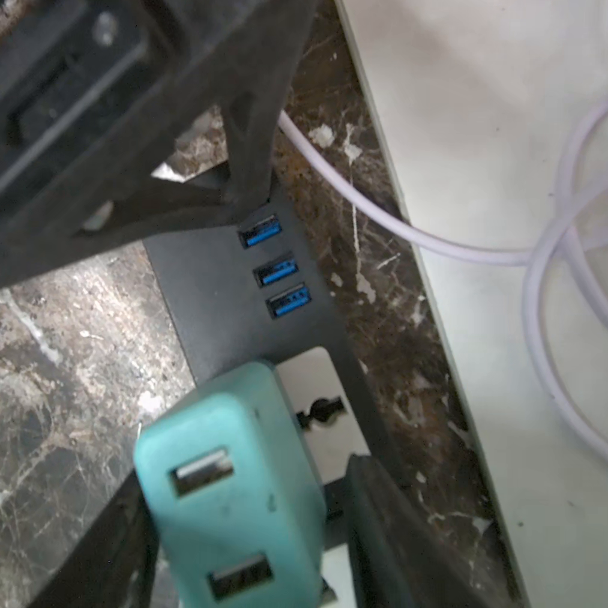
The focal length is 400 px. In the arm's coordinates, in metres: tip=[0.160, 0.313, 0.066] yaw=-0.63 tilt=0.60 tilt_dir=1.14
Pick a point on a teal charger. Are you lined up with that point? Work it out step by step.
Teal charger: pixel (228, 484)
Spot straight below the gripper: (257, 480)
Offset right in the picture ≈ -0.002 m
Offset up in the picture ≈ 0.007 m
Picture right, in the arm's axes = (cos(yaw), sin(yaw)) = (cos(-0.63), sin(-0.63)) = (0.808, -0.589)
Picture up, in the arm's axes = (-sin(yaw), cos(yaw)) = (0.589, 0.808)
Move = offset right · picture right + offset up · picture up = -0.002 · (0.808, -0.589) + 0.007 · (0.589, 0.808) = (0.003, 0.007) m
Goal = tip + move = (0.160, 0.313) + (0.003, 0.007) = (0.163, 0.320) m
Length of the move = √(0.003² + 0.007²) = 0.008 m
Lined up (within 0.02 m)? 0.008 < 0.02, so yes
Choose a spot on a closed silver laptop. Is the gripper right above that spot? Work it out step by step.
Closed silver laptop: pixel (492, 79)
Spot straight below the gripper: (257, 480)
Offset right in the picture ≈ 0.073 m
Offset up in the picture ≈ 0.108 m
Picture right, in the arm's axes = (cos(yaw), sin(yaw)) = (cos(-0.63), sin(-0.63)) = (0.808, -0.589)
Picture up, in the arm's axes = (-sin(yaw), cos(yaw)) = (0.589, 0.808)
Move = offset right · picture right + offset up · picture up = 0.073 · (0.808, -0.589) + 0.108 · (0.589, 0.808) = (0.123, 0.044) m
Goal = tip + move = (0.160, 0.313) + (0.123, 0.044) = (0.283, 0.357) m
Length of the move = √(0.123² + 0.044²) = 0.131 m
Lined up (within 0.02 m)? 0.131 ≥ 0.02, so no
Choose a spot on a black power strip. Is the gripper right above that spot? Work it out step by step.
Black power strip: pixel (222, 292)
Spot straight below the gripper: (257, 480)
Offset right in the picture ≈ -0.014 m
Offset up in the picture ≈ 0.042 m
Picture right, in the arm's axes = (cos(yaw), sin(yaw)) = (cos(-0.63), sin(-0.63)) = (0.808, -0.589)
Picture up, in the arm's axes = (-sin(yaw), cos(yaw)) = (0.589, 0.808)
Move = offset right · picture right + offset up · picture up = -0.014 · (0.808, -0.589) + 0.042 · (0.589, 0.808) = (0.013, 0.042) m
Goal = tip + move = (0.160, 0.313) + (0.013, 0.042) = (0.173, 0.355) m
Length of the move = √(0.013² + 0.042²) = 0.044 m
Lined up (within 0.02 m)? 0.044 ≥ 0.02, so no
